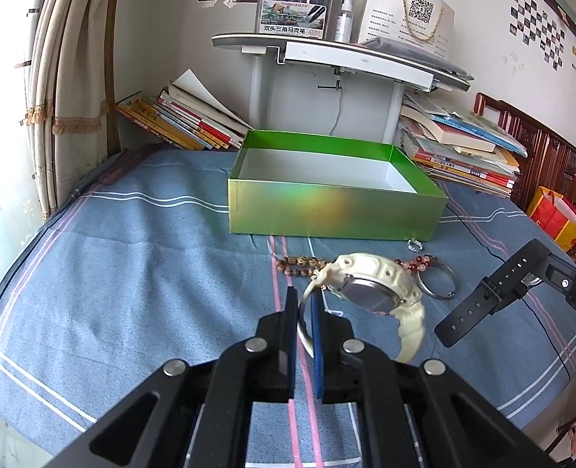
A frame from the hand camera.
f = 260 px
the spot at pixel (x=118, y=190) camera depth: 37.1 centimetres
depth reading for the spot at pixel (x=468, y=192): 48.3 centimetres
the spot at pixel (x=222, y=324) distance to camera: 21.3 centimetres
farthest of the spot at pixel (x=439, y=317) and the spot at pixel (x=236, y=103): the spot at pixel (x=236, y=103)
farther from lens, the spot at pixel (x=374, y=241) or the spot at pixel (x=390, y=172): the spot at pixel (x=390, y=172)
